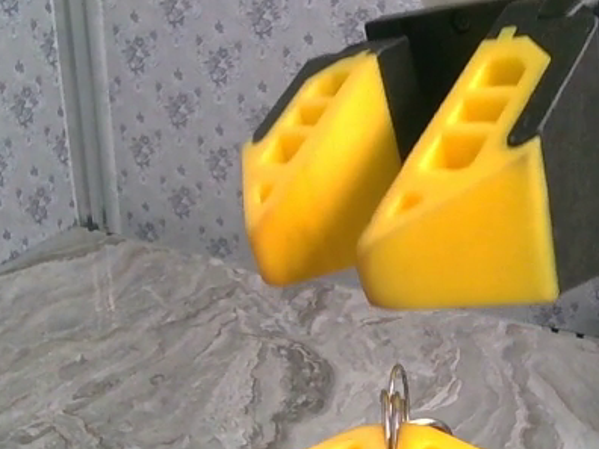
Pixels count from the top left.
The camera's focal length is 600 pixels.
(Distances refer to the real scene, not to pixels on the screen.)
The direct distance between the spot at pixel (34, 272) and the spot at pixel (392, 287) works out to 27.4 inches.
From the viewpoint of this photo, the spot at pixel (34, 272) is 28.7 inches away.
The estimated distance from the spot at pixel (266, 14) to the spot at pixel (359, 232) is 24.9 inches.
